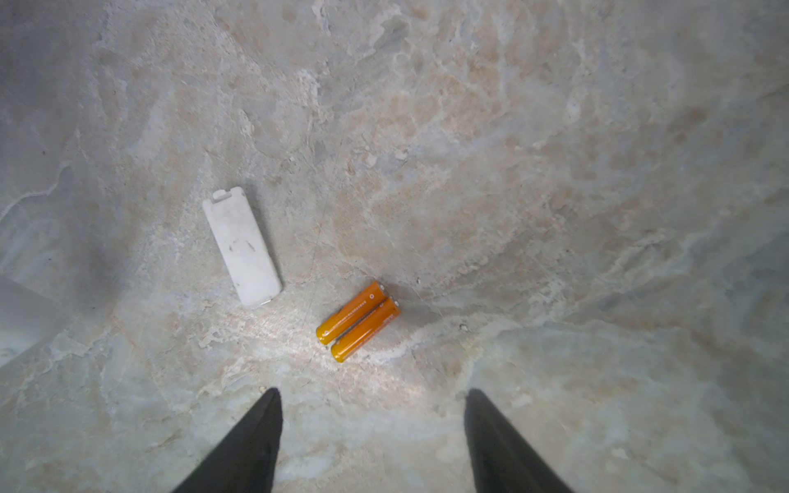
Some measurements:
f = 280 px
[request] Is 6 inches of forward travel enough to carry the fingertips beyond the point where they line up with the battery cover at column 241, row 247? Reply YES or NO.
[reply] YES
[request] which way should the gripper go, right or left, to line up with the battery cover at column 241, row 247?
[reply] left
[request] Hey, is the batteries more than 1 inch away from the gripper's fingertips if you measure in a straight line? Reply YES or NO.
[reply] YES
